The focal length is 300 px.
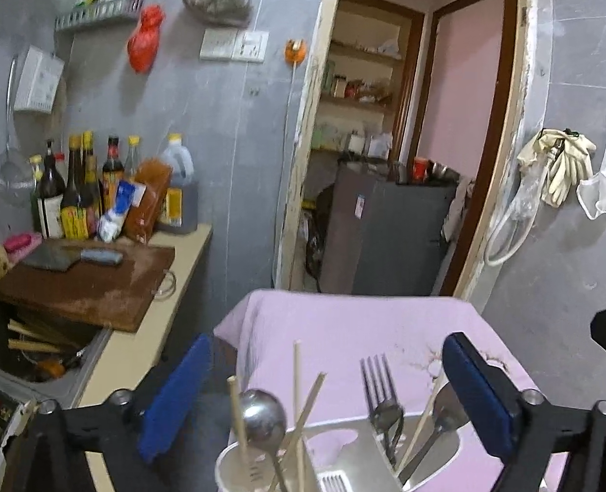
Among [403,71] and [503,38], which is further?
[403,71]

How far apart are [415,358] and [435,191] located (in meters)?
1.026

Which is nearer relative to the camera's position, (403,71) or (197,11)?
(197,11)

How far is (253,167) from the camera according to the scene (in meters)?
0.782

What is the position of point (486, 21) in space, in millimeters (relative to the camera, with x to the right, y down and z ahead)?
(922, -1198, 1009)

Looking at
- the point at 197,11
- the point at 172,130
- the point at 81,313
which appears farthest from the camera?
the point at 172,130

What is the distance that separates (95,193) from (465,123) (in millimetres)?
1615

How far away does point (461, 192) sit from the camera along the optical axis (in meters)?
1.249

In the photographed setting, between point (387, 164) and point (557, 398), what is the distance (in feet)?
5.209

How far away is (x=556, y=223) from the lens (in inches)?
28.54

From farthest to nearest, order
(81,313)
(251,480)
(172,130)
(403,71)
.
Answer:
(403,71), (172,130), (81,313), (251,480)

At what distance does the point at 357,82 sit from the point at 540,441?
2.225 m

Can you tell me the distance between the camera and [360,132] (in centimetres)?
206.7

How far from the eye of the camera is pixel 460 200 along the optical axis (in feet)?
4.073

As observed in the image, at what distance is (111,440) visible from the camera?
0.166ft

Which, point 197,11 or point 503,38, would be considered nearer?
point 197,11

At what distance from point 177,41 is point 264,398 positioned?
2.709 ft

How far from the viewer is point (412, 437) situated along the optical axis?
20.2 centimetres

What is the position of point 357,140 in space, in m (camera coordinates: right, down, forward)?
(0.370, -0.736, 1.964)

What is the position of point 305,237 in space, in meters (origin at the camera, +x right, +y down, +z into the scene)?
(0.016, -0.052, 1.866)

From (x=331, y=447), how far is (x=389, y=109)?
2.207 metres

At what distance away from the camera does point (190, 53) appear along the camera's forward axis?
2.053 ft

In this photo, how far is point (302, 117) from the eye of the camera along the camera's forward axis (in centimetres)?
74.7
